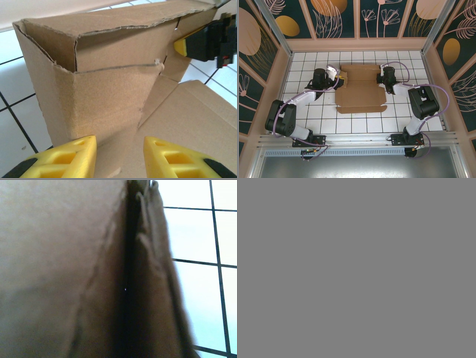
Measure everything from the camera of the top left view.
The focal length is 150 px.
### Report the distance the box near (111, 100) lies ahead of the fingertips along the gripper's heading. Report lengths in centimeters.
0.6 cm

